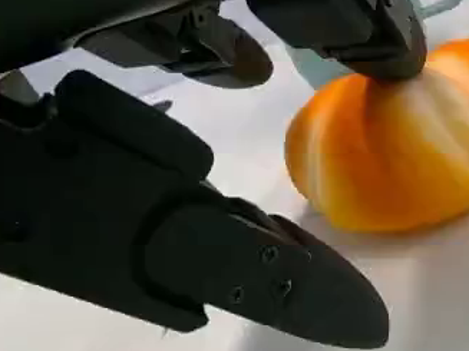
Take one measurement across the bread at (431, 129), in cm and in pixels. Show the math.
Physical size ≈ 4.4 cm
Opposite edges: (414, 79), (460, 215)
Size in pixels = sqrt((460 - 414)^2 + (215 - 79)^2) = 144 px
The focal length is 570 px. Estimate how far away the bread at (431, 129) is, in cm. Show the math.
Depth = focal length * physical size / size in pixels = 570 * 4.4 / 144 = 17.4 cm
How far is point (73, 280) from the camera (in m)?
0.09
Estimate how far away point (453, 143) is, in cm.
16.9
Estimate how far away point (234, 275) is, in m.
0.10
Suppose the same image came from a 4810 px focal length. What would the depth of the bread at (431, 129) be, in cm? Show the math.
Depth = focal length * physical size / size in pixels = 4810 * 4.4 / 144 = 147.0 cm
